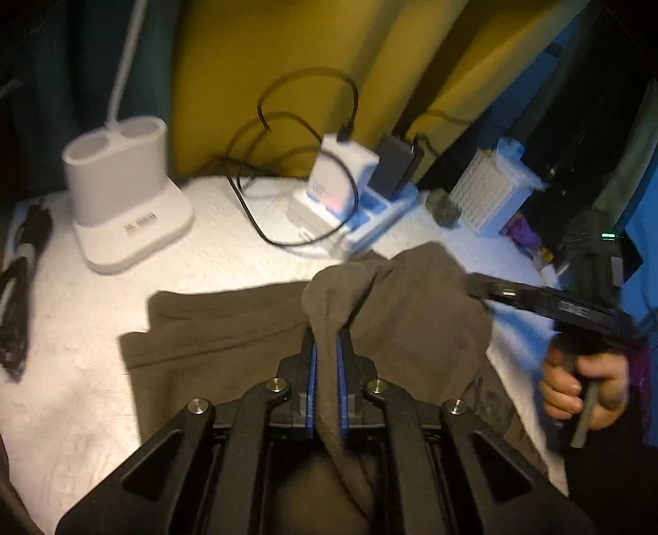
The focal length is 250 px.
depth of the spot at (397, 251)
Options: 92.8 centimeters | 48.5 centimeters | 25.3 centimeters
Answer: 25.3 centimeters
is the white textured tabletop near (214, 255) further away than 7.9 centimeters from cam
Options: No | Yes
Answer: Yes
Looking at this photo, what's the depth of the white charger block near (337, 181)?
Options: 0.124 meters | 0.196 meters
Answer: 0.196 meters
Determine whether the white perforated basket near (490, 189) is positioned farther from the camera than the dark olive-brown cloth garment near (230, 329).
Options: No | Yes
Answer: Yes
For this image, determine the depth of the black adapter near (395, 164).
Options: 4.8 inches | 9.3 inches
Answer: 9.3 inches
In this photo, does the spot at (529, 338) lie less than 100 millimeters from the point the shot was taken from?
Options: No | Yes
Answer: No
